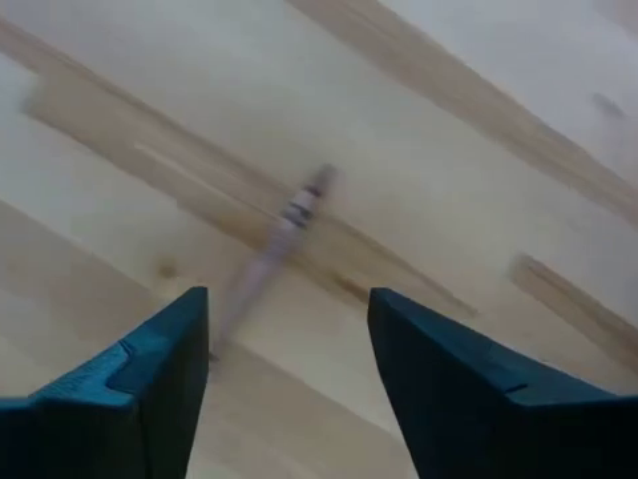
If the end effector travels 10 cm straight along where it's pointed, does it stop short of the brownish crayon at (282, 240)?
A: Yes B: No
Answer:
B
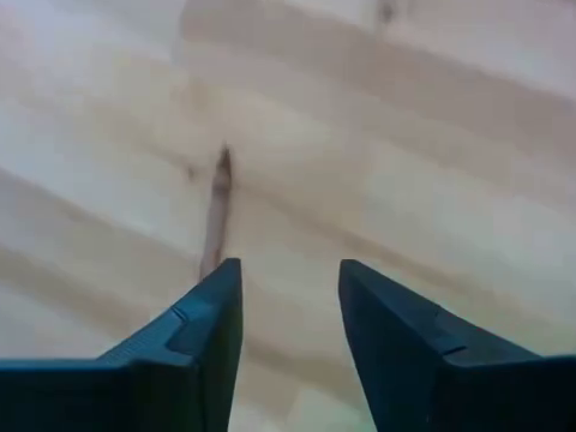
If the end effector travels 5 cm straight along where it's pointed, does it stop short of the brown crayon at (215, 216)?
A: No B: Yes
Answer:
B
